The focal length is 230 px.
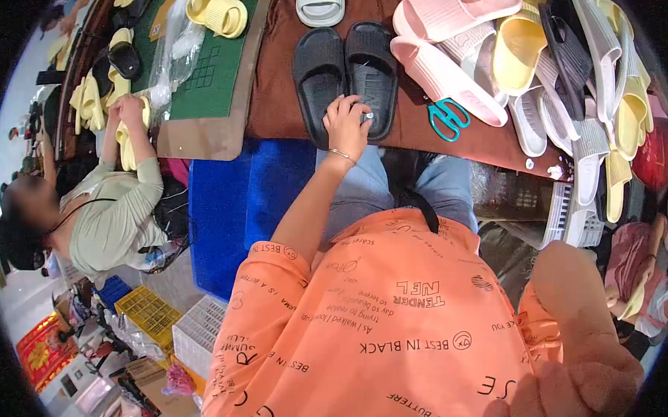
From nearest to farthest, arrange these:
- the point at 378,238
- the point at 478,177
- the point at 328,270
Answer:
the point at 328,270, the point at 378,238, the point at 478,177

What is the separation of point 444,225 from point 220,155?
20.62 inches

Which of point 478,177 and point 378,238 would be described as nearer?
point 378,238

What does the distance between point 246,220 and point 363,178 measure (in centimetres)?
81.9

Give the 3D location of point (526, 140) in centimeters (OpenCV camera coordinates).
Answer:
(42.1, -15.3, 35.2)

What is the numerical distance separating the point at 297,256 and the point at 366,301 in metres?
0.124

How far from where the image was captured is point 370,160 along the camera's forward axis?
0.485 meters

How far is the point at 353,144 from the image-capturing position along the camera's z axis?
1.232 ft

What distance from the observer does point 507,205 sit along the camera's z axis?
0.808 metres

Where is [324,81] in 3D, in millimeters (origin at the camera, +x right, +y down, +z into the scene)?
(-19, -252, 404)

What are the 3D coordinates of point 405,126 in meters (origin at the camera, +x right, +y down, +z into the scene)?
(0.144, -0.166, 0.428)

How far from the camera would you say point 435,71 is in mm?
289

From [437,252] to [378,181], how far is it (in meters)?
0.237

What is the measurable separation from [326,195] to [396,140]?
20.1cm

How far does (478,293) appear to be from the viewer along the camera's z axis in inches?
7.86

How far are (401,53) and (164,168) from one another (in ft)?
2.658

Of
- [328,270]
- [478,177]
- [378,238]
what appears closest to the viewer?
[328,270]

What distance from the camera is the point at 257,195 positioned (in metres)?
1.116

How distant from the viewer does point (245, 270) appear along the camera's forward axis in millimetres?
287

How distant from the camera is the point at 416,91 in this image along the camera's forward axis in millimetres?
389

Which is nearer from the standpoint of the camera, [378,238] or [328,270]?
[328,270]

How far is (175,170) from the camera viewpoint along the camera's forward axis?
65.2cm
